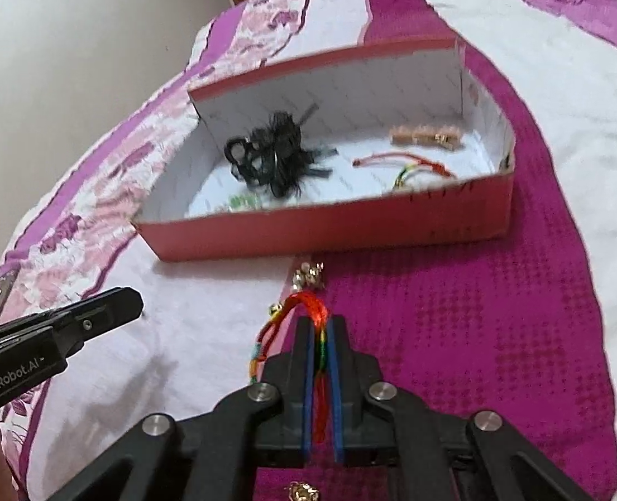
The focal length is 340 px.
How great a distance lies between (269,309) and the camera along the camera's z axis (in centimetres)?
20.5

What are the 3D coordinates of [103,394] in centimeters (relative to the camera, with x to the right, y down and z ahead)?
(-14.6, 10.4, 19.7)

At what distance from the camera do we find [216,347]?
198 millimetres

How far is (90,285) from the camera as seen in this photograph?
288 millimetres

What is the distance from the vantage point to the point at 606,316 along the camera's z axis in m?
0.12

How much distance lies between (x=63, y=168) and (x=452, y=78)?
1770mm

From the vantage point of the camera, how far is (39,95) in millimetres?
1155

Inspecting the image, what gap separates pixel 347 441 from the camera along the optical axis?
0.06 metres

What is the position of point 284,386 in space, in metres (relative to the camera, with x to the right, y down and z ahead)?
(-0.006, 0.033, 0.079)

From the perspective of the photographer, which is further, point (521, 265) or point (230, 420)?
point (521, 265)

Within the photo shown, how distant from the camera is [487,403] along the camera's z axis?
0.418ft

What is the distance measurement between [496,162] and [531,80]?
0.19 meters

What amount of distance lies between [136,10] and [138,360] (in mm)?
2392

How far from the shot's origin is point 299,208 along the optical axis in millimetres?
193

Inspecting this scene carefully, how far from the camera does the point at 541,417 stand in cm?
11.1

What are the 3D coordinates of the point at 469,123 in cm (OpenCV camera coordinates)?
(14.6, -11.4, 27.1)

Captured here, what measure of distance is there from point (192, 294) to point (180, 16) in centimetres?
266.7

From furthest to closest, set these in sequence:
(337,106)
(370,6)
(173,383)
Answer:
(370,6) > (337,106) > (173,383)

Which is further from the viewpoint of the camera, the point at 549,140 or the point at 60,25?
the point at 60,25

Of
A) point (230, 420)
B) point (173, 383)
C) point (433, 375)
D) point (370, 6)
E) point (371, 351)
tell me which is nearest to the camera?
point (230, 420)

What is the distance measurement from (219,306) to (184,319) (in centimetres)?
2.8

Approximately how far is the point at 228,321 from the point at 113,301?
0.07 metres

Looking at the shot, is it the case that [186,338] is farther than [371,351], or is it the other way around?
[186,338]
